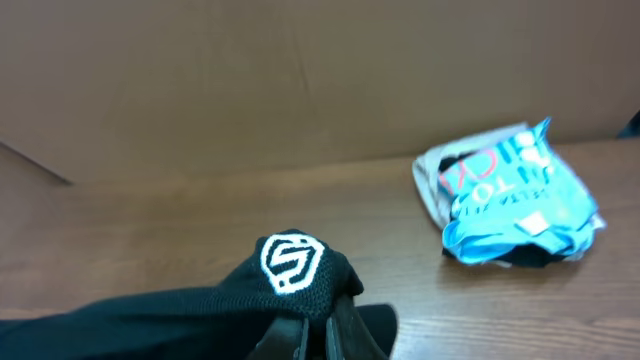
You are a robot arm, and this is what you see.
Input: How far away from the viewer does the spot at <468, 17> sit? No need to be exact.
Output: 51 centimeters
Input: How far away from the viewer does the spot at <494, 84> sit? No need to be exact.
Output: 61 centimeters
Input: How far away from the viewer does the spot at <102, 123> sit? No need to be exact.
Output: 75 centimeters
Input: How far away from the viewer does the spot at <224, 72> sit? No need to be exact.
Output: 61 centimeters
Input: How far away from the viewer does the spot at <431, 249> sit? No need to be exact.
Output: 64 centimeters
